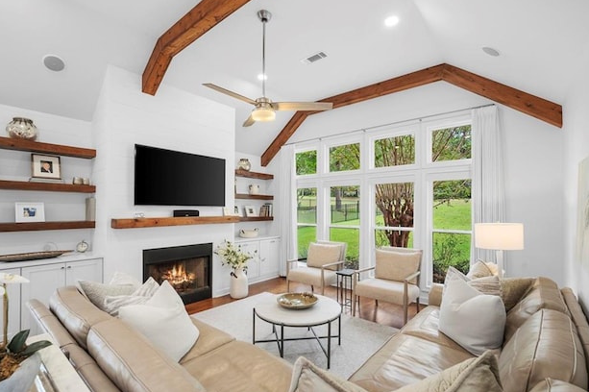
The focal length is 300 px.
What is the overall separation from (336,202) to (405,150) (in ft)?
5.18

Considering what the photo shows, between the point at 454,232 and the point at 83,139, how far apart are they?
5.36 metres

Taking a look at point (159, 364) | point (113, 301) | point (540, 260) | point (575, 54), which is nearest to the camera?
point (159, 364)

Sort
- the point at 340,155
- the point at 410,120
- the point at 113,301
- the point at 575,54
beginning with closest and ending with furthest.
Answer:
the point at 113,301 → the point at 575,54 → the point at 410,120 → the point at 340,155

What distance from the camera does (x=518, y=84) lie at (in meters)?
3.39

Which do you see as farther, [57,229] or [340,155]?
[340,155]

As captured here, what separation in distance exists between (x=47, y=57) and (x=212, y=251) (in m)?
3.17

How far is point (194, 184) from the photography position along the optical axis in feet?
14.8

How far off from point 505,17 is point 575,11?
46 centimetres

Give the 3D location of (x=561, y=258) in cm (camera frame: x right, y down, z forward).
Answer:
(311, 73, 356)

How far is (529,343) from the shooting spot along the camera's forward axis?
1415mm

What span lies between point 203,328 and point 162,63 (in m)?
3.03

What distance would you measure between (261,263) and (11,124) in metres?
4.19

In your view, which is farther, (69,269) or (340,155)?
(340,155)

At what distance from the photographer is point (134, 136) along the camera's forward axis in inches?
153

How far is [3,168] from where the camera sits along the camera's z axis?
338 centimetres

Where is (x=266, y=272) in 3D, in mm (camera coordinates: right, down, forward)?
(-558, 1522, 6017)

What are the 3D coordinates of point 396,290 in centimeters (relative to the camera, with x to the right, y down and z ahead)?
(119, 111, 356)

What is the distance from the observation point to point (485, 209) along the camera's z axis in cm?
399

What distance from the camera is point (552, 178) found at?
3.67 meters

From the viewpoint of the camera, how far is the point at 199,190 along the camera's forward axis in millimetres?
4577

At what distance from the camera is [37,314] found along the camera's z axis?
1732 mm

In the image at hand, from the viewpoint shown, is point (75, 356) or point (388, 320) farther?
point (388, 320)
